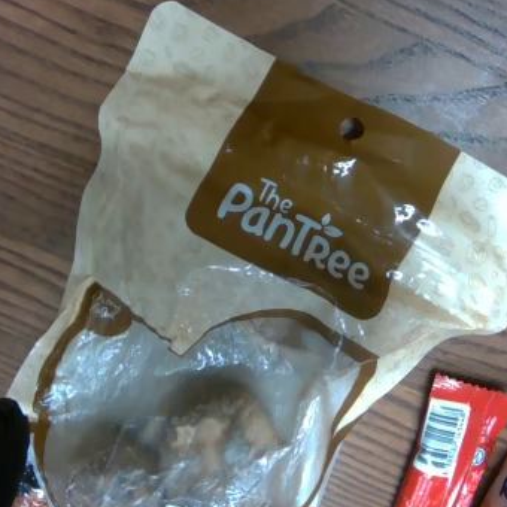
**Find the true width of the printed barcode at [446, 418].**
0.015 meters

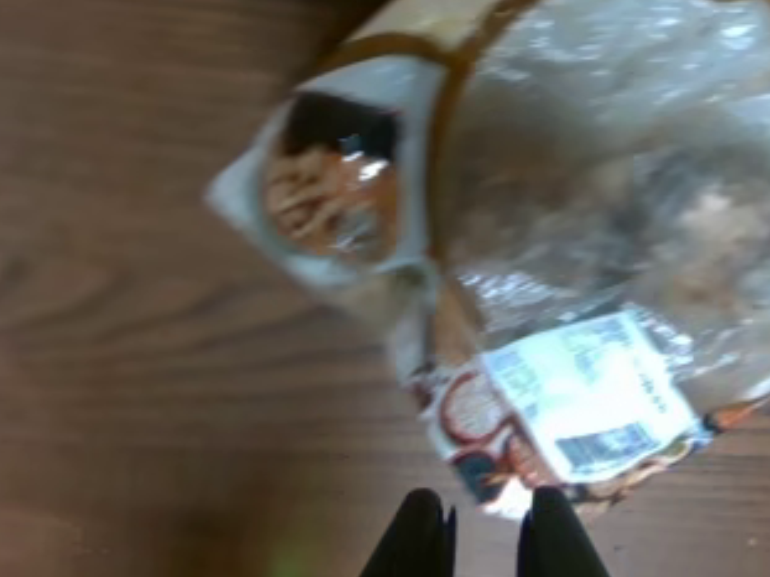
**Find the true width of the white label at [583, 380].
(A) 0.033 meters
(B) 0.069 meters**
(A)

